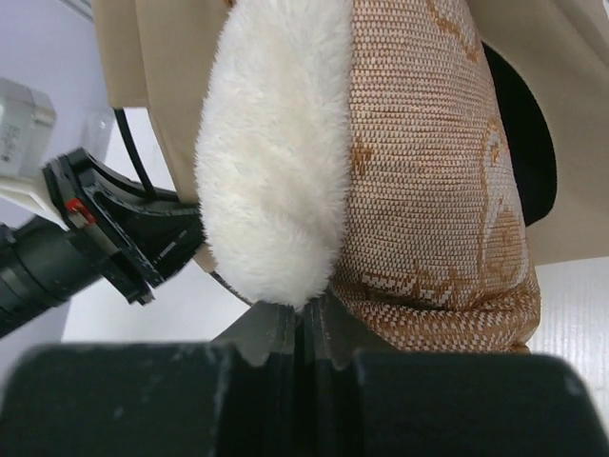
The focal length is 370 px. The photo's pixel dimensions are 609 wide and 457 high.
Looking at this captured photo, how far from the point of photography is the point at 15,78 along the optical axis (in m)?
0.63

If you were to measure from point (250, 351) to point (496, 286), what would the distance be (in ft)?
0.30

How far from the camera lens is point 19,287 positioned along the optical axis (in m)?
0.23

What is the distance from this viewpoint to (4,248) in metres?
0.23

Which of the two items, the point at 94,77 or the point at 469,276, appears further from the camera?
the point at 94,77

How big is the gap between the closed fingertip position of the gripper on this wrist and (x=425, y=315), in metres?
0.05

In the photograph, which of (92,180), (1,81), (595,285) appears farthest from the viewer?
(595,285)

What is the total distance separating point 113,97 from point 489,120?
7.59 inches

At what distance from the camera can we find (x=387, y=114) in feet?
0.36

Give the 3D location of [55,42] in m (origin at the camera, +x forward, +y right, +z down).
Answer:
(0.682, -0.465, -0.356)

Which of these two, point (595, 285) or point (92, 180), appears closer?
point (92, 180)

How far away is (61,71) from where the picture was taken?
69.5 centimetres

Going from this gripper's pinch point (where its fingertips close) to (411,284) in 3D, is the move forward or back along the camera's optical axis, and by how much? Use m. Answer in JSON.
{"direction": "back", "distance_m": 0.033}

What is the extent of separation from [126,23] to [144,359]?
0.21 meters

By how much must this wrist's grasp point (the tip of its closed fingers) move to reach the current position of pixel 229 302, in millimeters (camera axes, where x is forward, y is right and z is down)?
(345, -99, 73)

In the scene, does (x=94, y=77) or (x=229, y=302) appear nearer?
(x=229, y=302)

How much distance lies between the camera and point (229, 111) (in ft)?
0.34

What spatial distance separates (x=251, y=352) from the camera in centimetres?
7.1

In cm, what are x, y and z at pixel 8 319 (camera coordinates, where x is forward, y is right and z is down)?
(23.9, -19.4, 5.6)

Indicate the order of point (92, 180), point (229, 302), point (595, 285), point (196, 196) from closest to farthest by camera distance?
1. point (92, 180)
2. point (196, 196)
3. point (595, 285)
4. point (229, 302)

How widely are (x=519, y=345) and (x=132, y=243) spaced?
228mm

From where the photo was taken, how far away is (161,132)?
23.8 centimetres

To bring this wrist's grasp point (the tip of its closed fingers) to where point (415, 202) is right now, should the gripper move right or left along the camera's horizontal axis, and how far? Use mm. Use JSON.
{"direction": "right", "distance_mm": 35}

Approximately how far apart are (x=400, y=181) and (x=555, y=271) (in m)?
0.32

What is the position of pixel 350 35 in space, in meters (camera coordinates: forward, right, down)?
(0.104, 0.013, -0.056)

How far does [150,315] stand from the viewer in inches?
21.84

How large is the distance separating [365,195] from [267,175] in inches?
1.18
